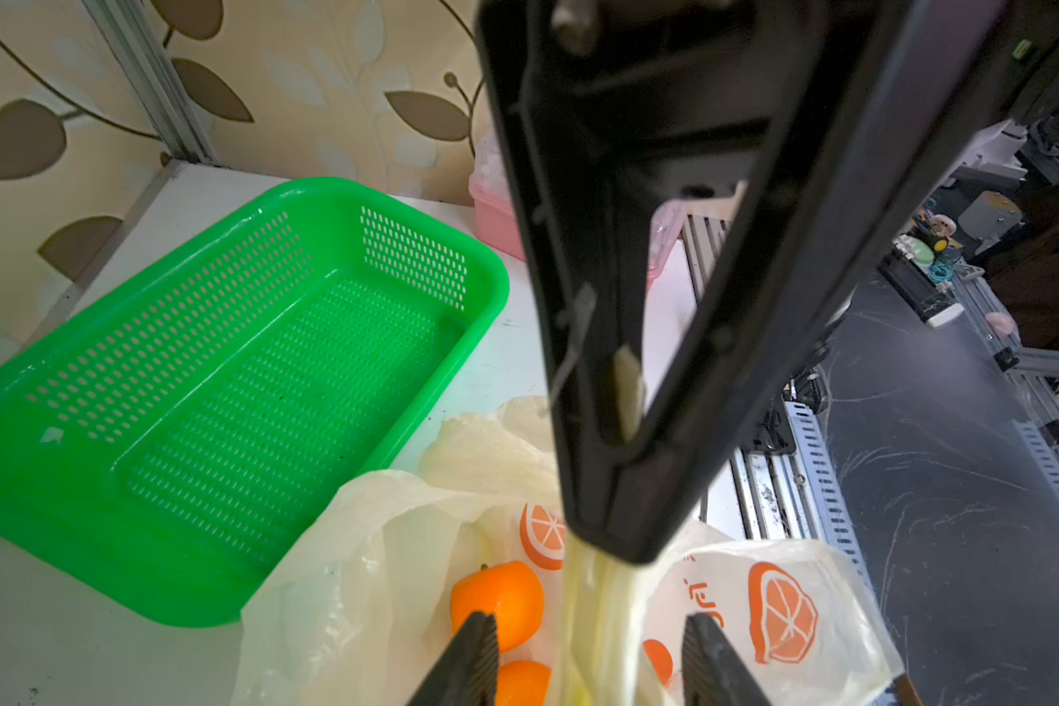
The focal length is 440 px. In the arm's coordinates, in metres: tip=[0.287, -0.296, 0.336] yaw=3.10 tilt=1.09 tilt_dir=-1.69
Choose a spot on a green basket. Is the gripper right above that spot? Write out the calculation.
Green basket: pixel (171, 541)
Spot straight below the gripper: (530, 696)
Error right in the picture ≈ -0.297 m
Error up in the picture ≈ 0.095 m
Picture right, in the arm's axes = (cos(yaw), sin(yaw)) = (cos(3.10), sin(3.10)) = (-0.999, 0.042)
Picture up, in the arm's axes = (-sin(yaw), cos(yaw)) = (-0.042, -0.999)
Move = error right × picture right + error up × picture up = -0.297 × (-0.999, 0.042) + 0.095 × (-0.042, -0.999) = (0.293, -0.107) m
Goal = tip + move = (0.287, -0.296) + (0.293, -0.107) = (0.580, -0.403) m
Length of the move = √(0.293² + (-0.107)²) = 0.312 m
Lined up (within 0.02 m)? 0.312 ≥ 0.02, so no
